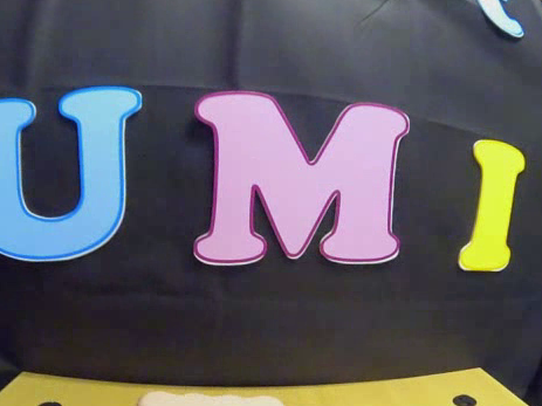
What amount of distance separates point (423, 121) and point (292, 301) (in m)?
0.429

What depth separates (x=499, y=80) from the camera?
651 millimetres

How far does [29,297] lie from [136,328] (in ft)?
0.674

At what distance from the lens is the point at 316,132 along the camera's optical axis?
58.1 centimetres

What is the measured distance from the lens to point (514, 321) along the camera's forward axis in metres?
0.745

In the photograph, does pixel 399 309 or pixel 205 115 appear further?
pixel 399 309

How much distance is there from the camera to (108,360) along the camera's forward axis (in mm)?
605

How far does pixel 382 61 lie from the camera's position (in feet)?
1.941

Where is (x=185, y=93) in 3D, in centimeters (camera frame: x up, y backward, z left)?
(19.5, -54.4, 12.3)

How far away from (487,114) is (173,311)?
2.399 ft

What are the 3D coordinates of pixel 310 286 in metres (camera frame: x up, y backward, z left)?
(-0.158, -0.621, -0.070)

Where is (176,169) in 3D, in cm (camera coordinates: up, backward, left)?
(6.1, -54.8, 14.0)

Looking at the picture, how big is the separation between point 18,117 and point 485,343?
3.575 feet

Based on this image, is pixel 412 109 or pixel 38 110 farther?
pixel 412 109

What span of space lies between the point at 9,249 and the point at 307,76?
57.0cm

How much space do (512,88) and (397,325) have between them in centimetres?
62.9

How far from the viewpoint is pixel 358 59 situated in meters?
0.587

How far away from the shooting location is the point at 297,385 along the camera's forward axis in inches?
27.04

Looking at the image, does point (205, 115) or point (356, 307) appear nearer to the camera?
point (205, 115)

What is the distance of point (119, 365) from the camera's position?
2.008ft

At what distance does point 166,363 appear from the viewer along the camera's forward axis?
62.4 centimetres
